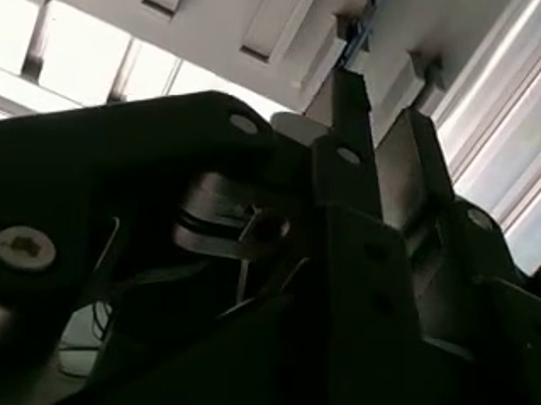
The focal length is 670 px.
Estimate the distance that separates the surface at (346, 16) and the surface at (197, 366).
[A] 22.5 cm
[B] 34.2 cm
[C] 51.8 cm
[A]
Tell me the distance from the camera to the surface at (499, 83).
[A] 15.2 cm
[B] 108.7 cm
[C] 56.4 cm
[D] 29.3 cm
[D]
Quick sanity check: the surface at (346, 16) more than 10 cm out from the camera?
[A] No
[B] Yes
[B]
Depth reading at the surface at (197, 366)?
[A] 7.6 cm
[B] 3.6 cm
[A]
